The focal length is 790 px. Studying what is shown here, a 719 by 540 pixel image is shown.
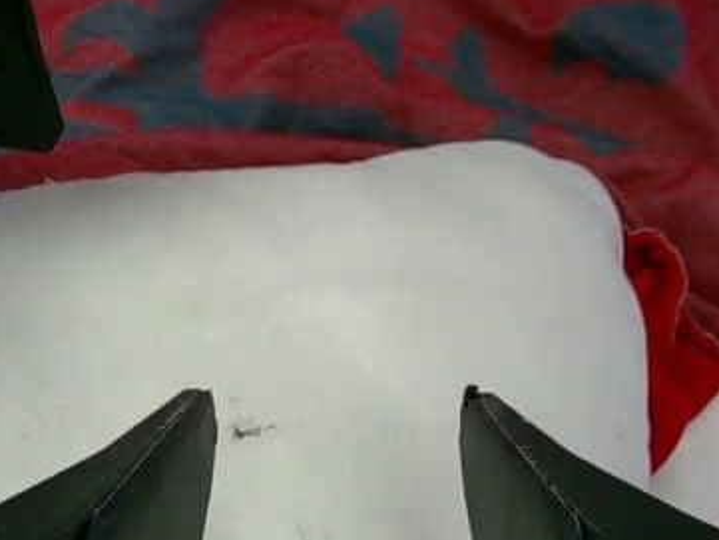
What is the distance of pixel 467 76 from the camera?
0.423 meters

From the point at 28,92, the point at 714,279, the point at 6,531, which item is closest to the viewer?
the point at 6,531

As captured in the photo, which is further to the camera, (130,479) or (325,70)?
(325,70)

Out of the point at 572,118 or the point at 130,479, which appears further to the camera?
the point at 572,118

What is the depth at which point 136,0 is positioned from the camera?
42.5cm

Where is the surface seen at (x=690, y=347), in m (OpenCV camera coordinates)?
(0.149, 0.035, 0.353)

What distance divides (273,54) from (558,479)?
1.182ft

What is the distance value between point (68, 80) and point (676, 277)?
12.54 inches

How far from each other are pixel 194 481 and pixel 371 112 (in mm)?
303

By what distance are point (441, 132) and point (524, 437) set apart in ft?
0.994

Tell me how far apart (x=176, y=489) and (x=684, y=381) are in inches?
11.65

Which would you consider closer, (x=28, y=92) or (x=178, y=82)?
(x=28, y=92)

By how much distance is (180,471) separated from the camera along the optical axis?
0.392ft

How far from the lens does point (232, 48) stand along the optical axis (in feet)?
1.405

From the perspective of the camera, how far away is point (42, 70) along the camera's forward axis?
0.745 ft

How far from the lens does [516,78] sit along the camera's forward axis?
426mm

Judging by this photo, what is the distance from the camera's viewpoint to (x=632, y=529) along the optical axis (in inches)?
3.13

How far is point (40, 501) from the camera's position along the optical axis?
89 mm

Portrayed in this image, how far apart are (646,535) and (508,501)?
29 mm

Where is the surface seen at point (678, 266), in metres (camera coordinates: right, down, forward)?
(0.138, -0.001, 0.340)

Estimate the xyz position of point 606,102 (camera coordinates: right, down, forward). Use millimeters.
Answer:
(131, -88, 419)

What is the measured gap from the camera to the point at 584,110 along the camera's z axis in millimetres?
416

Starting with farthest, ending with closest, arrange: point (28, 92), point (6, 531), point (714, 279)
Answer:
point (714, 279), point (28, 92), point (6, 531)
